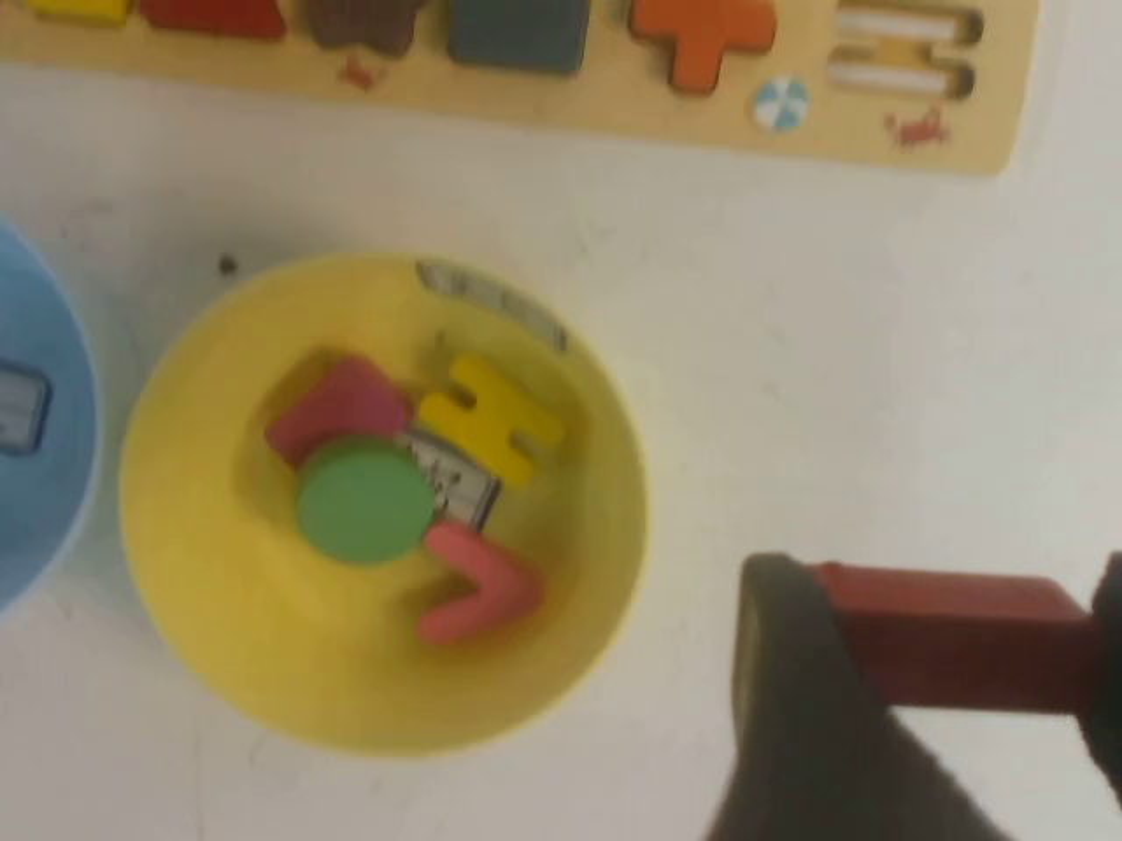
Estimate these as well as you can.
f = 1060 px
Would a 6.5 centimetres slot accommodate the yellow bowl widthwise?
no

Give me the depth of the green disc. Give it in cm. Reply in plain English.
Somewhere near 25.9 centimetres.

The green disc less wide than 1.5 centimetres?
no

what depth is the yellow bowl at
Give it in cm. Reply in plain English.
That's 26.8 centimetres.

